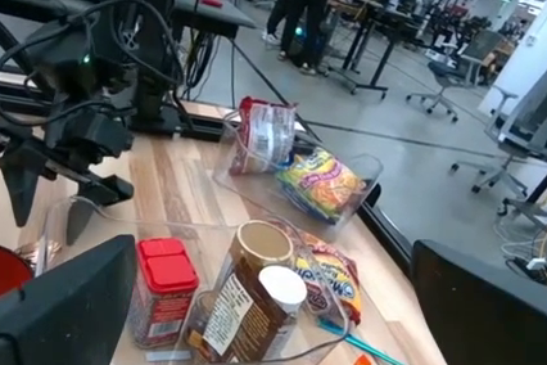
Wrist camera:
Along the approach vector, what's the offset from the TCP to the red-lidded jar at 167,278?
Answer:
8.7 inches in the pointing direction.
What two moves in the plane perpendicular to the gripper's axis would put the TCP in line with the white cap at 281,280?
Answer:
It's 1.1 inches right and 6.2 inches down.
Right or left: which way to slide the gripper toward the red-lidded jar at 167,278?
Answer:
Left, as far as I can tell.
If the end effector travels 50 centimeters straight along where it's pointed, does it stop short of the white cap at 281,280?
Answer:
No.
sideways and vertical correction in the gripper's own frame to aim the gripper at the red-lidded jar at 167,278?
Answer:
It's 2.9 inches left and 5.9 inches down.
